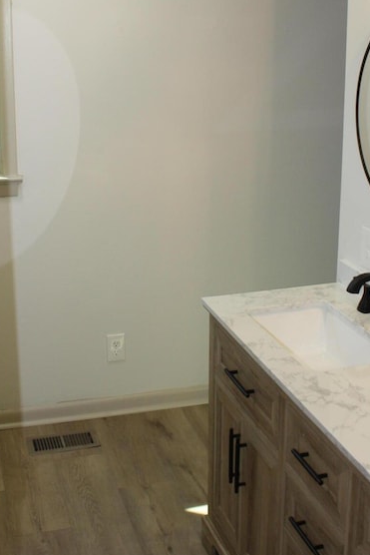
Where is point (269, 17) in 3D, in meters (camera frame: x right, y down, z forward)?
(0.38, -1.17, 3.55)

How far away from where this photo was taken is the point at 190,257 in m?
3.77

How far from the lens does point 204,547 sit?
293cm

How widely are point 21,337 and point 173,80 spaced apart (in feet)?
4.37

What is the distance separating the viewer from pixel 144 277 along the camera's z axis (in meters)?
3.73

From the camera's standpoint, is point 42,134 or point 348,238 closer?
point 348,238

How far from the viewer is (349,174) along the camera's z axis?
2779 mm

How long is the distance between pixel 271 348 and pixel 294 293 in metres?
0.47

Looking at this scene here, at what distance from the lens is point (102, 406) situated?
384 centimetres

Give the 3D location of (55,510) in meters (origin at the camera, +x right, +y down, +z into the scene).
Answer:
(-0.49, 0.88, 3.14)

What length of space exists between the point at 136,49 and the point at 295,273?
4.37 ft

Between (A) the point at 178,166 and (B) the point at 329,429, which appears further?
(A) the point at 178,166

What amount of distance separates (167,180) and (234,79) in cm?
55

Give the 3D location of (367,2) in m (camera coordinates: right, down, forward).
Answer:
(0.59, -0.89, 2.56)

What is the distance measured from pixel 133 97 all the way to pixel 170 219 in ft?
1.91

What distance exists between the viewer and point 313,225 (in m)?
3.89

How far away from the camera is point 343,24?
3.67m

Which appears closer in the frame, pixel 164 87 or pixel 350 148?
pixel 350 148

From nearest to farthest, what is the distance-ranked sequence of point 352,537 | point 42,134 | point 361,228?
point 352,537 < point 361,228 < point 42,134

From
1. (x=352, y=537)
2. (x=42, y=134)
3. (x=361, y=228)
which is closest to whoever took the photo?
(x=352, y=537)

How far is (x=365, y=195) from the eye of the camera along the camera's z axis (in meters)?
2.70

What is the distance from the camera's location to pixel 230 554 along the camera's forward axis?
2.74 metres

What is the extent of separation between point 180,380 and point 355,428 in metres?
2.07
